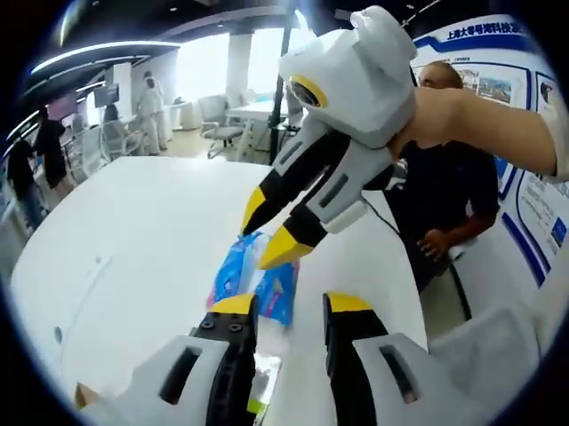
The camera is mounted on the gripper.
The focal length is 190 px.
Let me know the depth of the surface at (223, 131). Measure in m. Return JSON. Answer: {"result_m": 2.186}
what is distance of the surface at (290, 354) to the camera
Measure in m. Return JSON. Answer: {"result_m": 0.177}
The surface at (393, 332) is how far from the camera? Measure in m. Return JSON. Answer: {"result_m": 0.197}
